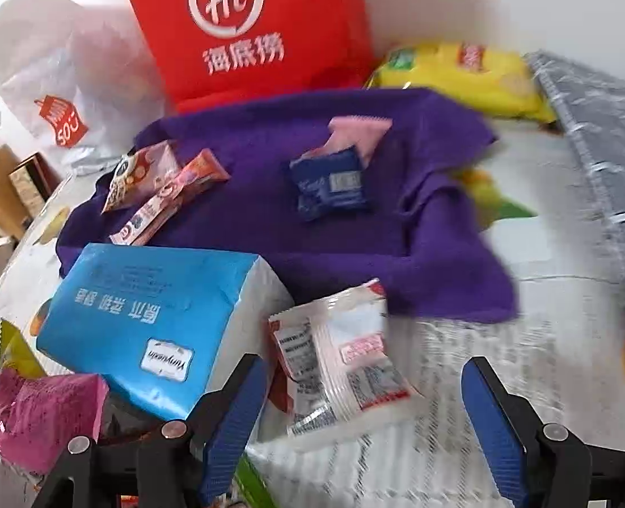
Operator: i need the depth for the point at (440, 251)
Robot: 165 mm
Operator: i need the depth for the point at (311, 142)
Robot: 308 mm
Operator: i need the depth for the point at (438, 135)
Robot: 243 mm
